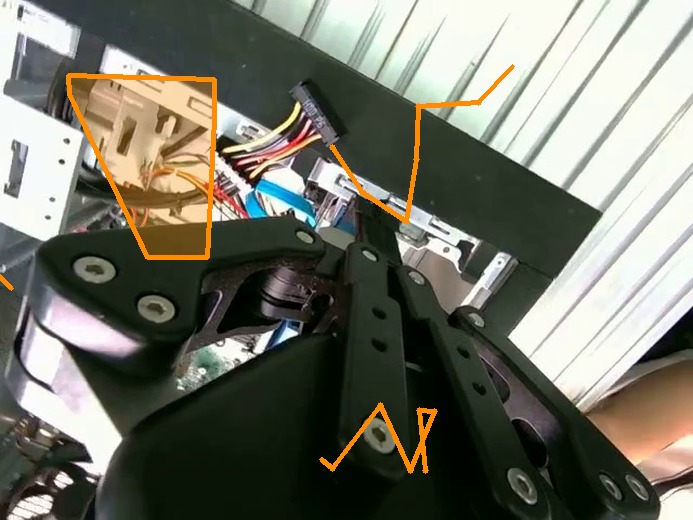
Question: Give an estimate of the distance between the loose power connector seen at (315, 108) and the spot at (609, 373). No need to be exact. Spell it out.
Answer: forty-four centimetres

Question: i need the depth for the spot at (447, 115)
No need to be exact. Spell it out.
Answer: thirty-four centimetres

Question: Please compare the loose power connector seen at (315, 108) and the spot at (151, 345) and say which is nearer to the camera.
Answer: the spot at (151, 345)

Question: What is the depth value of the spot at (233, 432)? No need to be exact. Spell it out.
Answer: six centimetres

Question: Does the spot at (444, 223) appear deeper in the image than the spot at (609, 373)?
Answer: no

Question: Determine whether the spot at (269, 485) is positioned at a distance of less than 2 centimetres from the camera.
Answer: no

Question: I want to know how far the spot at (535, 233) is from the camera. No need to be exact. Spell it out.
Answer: nineteen centimetres

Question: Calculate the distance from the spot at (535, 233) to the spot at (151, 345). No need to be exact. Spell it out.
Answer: seventeen centimetres

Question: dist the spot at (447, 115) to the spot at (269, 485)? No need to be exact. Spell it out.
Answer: thirty-three centimetres

